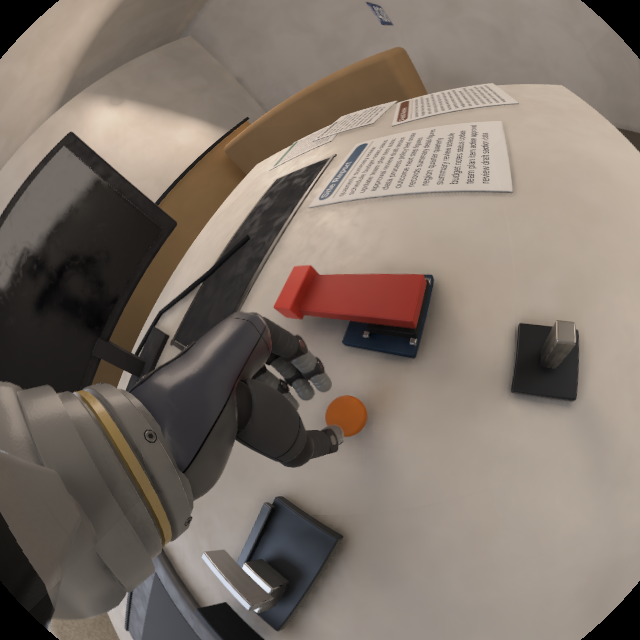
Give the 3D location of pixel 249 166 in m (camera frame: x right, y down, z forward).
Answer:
(-0.496, -1.079, 1.472)

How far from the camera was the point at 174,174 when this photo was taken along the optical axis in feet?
5.54

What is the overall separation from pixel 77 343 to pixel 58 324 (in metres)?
0.07

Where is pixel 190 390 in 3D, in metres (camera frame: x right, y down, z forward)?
(-0.042, 0.023, 0.071)

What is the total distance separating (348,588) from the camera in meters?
0.12

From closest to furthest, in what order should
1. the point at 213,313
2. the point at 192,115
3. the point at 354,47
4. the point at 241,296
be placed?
the point at 241,296
the point at 213,313
the point at 354,47
the point at 192,115

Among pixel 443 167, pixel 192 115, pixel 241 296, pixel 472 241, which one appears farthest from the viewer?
pixel 192 115

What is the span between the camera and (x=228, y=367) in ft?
0.30

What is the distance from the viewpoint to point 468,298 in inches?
8.26

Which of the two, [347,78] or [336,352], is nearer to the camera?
[336,352]

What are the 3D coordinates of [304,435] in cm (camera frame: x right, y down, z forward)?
(-0.8, 5.6, 11.2)

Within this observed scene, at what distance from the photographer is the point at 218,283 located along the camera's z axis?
0.53m

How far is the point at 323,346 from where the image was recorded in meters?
0.28

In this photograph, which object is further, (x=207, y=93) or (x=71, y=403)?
(x=207, y=93)

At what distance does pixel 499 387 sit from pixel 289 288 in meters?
0.24

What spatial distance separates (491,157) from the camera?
0.27 metres

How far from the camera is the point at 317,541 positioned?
6.20 inches

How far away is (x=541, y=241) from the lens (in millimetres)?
181

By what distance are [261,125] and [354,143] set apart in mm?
959

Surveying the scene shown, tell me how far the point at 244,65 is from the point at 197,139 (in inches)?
46.77

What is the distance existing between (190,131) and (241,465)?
8.851 feet

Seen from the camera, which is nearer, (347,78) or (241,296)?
(241,296)

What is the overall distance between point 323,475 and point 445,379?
5.58 inches
